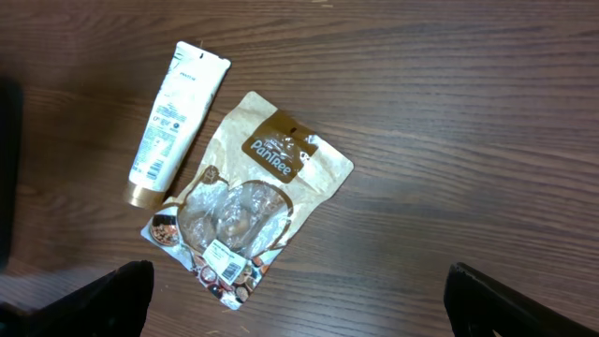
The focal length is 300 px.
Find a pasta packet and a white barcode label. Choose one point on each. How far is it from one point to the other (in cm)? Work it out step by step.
Pasta packet: at (271, 171), depth ~ 34.5 cm
White barcode label: at (227, 263), depth ~ 36.5 cm
Difference in the image plane ~ 12.3 cm
Depth difference = 36.5 - 34.5 = 2.0 cm
Straight-line distance = sqrt(difference in the image plane**2 + depth difference**2) = sqrt(12.3**2 + 2.0**2) = 12.5 cm
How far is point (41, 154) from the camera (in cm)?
48.8
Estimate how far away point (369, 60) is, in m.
0.34
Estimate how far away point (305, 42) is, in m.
0.36
